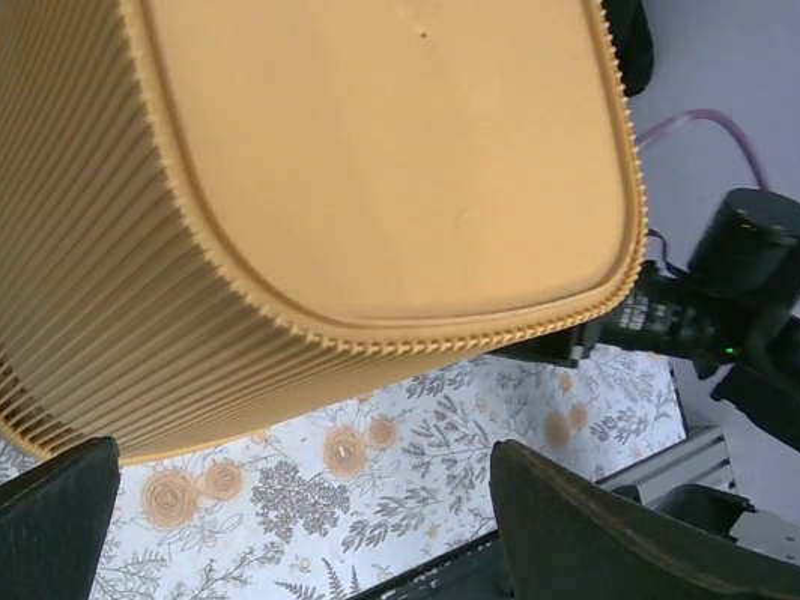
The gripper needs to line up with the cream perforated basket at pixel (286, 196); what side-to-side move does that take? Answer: 5mm left
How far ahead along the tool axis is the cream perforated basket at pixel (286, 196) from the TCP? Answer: 55mm
